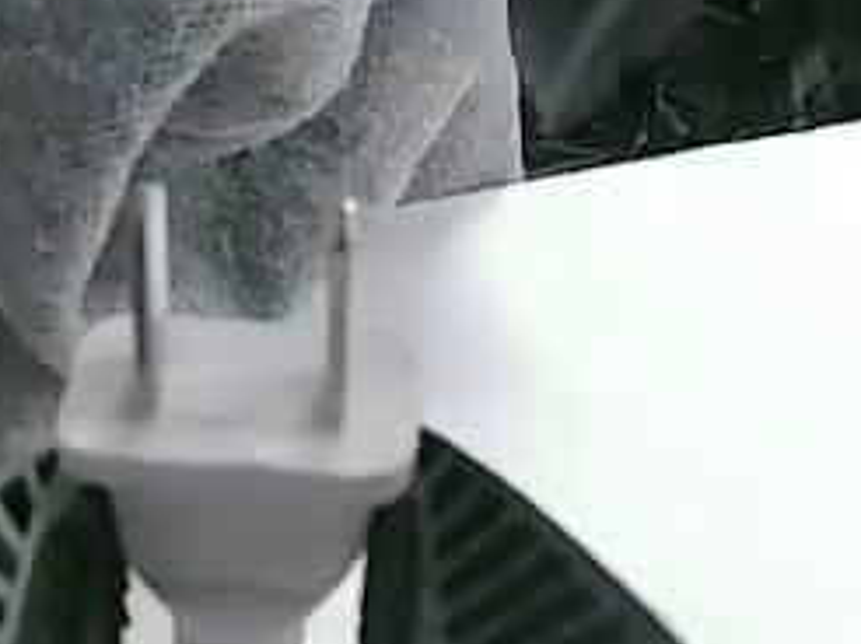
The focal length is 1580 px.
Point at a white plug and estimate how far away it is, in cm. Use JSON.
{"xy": [250, 446], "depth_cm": 11.8}
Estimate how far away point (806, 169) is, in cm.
51.4
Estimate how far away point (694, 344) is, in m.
0.412
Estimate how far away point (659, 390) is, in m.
0.392
